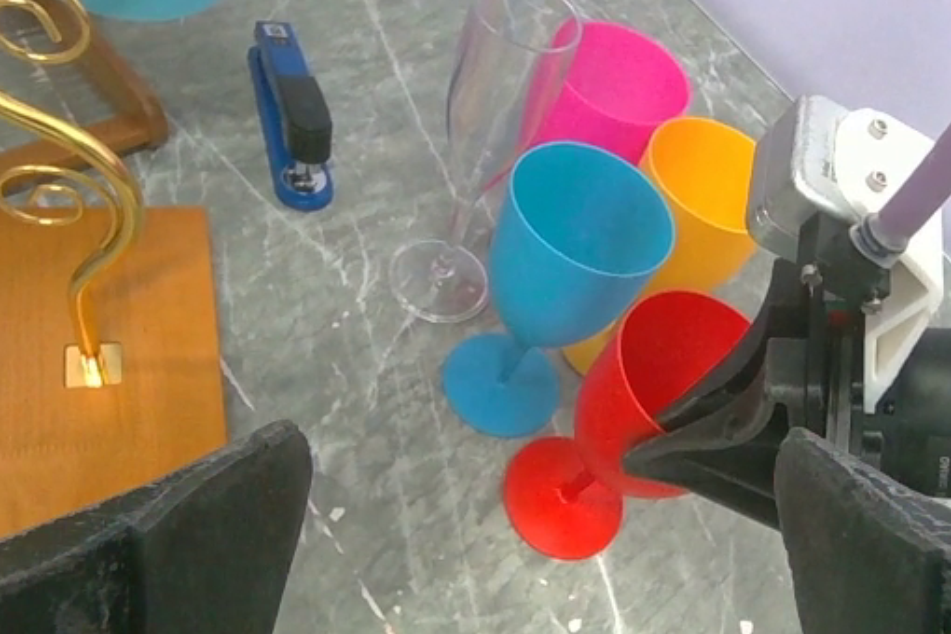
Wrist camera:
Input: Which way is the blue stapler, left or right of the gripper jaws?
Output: left
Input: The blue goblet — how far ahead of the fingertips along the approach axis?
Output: approx. 6.8 inches
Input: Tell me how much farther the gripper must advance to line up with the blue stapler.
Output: approx. 13.5 inches
